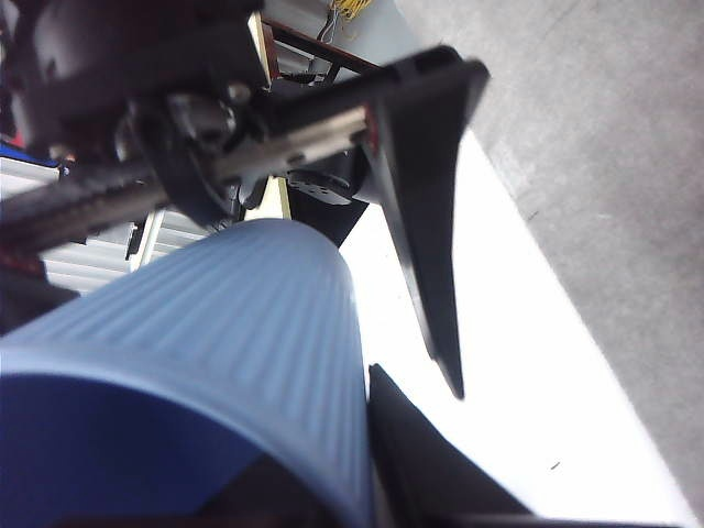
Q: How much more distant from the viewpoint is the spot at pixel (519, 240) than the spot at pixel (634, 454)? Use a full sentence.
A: The depth gap between the spot at pixel (634, 454) and the farther spot at pixel (519, 240) is 88 mm.
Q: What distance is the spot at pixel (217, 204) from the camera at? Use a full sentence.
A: The distance between the lens and the spot at pixel (217, 204) is 127 mm.
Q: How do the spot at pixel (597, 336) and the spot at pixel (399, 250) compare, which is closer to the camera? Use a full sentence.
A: When the spot at pixel (597, 336) and the spot at pixel (399, 250) are compared by distance to the camera, the closer is the spot at pixel (399, 250).
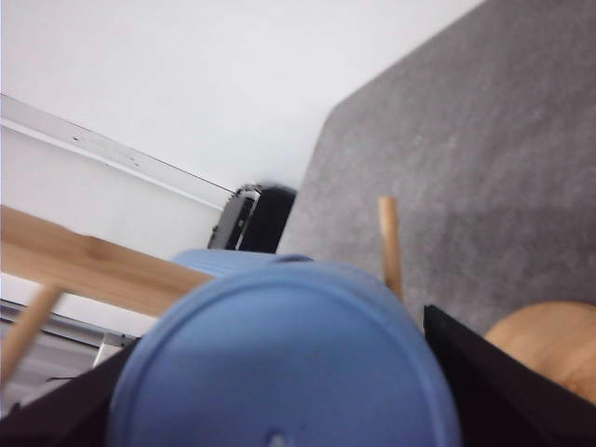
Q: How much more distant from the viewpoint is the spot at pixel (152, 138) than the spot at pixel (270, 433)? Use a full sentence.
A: The depth gap between the spot at pixel (270, 433) and the farther spot at pixel (152, 138) is 1605 mm.
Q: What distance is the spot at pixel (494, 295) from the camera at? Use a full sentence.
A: The distance between the lens and the spot at pixel (494, 295) is 363 mm.
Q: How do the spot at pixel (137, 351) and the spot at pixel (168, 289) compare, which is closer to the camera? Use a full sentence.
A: When the spot at pixel (137, 351) and the spot at pixel (168, 289) are compared by distance to the camera, the closer is the spot at pixel (137, 351).
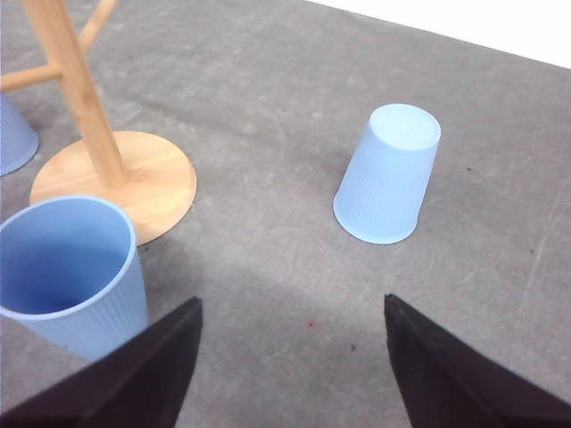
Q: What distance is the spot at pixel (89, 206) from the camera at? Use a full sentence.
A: The distance between the lens and the spot at pixel (89, 206) is 257 mm.
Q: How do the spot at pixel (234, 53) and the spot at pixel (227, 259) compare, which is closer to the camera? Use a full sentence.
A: When the spot at pixel (234, 53) and the spot at pixel (227, 259) are compared by distance to the camera, the closer is the spot at pixel (227, 259).
